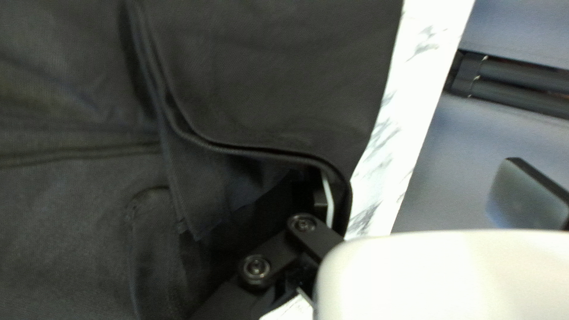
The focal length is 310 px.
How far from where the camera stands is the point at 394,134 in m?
0.343

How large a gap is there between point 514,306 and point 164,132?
0.429 feet

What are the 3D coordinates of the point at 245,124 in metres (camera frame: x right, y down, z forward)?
(-0.016, -0.020, 0.166)

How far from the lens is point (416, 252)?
2.94 inches

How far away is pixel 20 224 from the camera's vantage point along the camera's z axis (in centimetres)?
11.7

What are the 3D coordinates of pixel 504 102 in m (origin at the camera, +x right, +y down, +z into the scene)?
(0.266, -0.069, 0.361)

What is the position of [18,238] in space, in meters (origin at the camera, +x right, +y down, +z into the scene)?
(-0.098, 0.029, 0.119)

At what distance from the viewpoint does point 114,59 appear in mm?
116

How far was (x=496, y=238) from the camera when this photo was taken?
0.256ft

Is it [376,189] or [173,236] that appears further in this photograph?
[376,189]

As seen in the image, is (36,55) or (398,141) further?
(398,141)

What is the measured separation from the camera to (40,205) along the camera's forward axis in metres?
0.119

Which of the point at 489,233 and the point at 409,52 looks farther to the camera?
the point at 409,52

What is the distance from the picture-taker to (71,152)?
0.118 m

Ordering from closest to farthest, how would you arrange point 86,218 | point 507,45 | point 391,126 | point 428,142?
point 86,218 < point 391,126 < point 507,45 < point 428,142

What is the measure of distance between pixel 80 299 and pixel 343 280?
138 mm

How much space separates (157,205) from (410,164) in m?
0.361

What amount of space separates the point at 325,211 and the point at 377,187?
27.9 centimetres

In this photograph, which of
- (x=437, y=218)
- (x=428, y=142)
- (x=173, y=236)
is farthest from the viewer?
(x=437, y=218)

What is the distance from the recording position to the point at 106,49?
113 millimetres

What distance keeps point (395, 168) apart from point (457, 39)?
0.160 meters

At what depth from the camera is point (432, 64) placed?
331 millimetres
